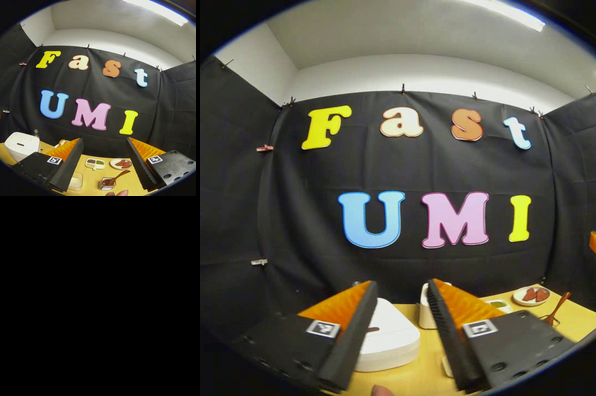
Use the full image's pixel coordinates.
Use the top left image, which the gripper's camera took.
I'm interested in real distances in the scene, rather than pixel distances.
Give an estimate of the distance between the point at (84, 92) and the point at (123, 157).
Approximately 96.7 centimeters.
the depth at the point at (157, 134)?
Approximately 76.3 centimeters.
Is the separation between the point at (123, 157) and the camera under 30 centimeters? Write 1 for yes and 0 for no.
0
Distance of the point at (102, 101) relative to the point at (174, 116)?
Approximately 83.4 centimeters.
